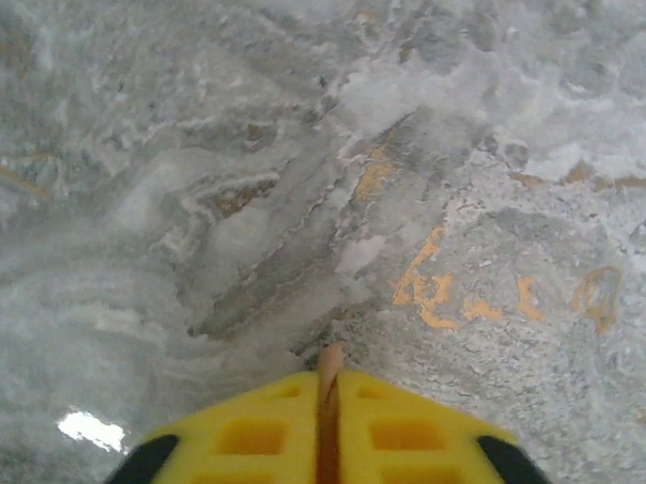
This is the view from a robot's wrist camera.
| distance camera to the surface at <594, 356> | 10.5 cm |
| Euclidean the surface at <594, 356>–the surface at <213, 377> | 9.3 cm |
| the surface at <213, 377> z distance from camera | 9.1 cm |
